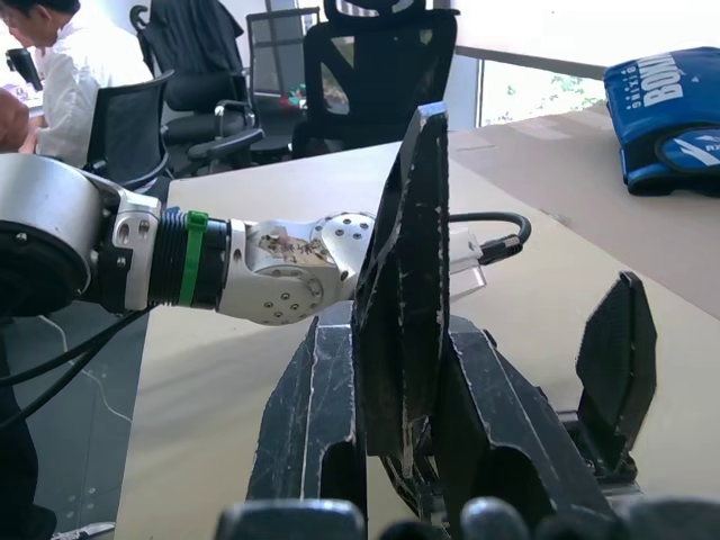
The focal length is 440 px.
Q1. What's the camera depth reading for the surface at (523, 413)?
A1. 6.3 centimeters

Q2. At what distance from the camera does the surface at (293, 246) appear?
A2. 26.3 centimeters

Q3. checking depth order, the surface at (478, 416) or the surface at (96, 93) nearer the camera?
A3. the surface at (478, 416)

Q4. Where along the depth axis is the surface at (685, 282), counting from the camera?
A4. 33.8 centimeters

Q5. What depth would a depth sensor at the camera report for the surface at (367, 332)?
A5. 7.5 centimeters

